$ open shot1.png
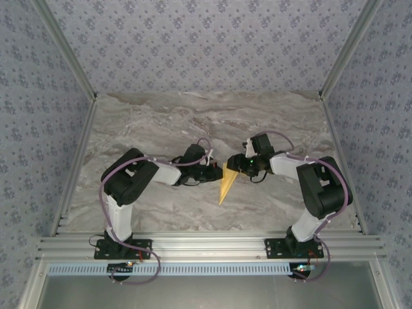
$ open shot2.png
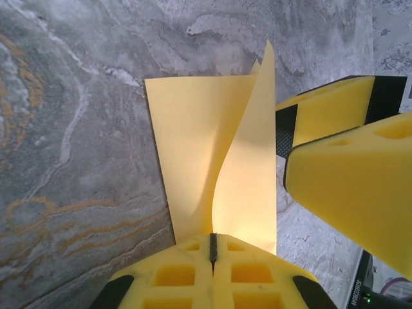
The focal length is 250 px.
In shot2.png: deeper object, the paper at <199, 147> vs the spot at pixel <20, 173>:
The paper at <199, 147>.
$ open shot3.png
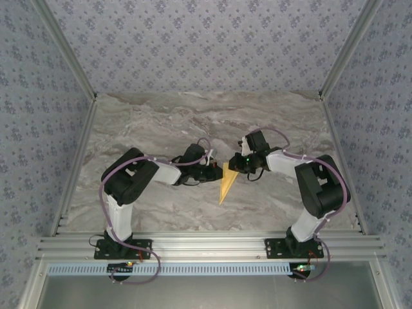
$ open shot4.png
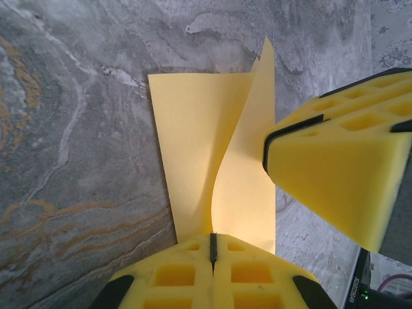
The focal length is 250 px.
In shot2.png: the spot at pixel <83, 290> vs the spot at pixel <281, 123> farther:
The spot at pixel <281, 123>.
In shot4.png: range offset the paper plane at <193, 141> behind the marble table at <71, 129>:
3.2 cm.
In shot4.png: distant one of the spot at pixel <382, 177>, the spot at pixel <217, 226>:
The spot at pixel <217, 226>.
